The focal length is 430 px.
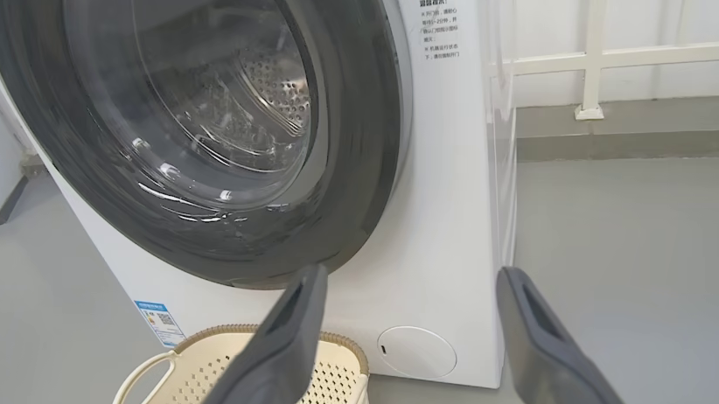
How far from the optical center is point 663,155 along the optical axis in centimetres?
101.4

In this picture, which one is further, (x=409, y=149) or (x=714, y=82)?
(x=714, y=82)

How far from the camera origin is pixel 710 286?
2.088 ft

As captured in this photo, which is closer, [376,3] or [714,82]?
[376,3]

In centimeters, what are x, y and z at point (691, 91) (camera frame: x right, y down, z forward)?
(87.0, -29.2, 104.5)

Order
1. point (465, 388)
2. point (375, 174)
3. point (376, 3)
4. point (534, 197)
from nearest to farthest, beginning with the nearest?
point (376, 3) < point (375, 174) < point (465, 388) < point (534, 197)

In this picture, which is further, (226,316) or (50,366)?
(50,366)

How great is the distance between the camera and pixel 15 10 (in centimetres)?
45.5

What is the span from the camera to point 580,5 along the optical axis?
37.84 inches

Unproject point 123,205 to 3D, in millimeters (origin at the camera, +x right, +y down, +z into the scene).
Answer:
(-286, 5, 544)

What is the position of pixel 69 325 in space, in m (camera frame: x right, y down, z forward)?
(-0.595, 0.255, 0.917)

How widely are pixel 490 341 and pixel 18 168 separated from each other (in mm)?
1850

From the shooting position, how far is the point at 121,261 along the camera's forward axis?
0.660 m

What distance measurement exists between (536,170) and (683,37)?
17.93 inches

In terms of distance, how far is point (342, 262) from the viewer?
0.443 meters

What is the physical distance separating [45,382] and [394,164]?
0.802 metres

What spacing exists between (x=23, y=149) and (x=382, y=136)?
6.084 feet

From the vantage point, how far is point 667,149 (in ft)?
3.286

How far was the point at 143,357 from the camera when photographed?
78.3 cm

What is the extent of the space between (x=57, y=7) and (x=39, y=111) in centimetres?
11.8

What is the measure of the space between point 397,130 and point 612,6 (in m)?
0.925

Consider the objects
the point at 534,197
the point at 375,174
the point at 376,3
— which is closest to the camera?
the point at 376,3

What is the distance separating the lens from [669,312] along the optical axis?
24.14 inches
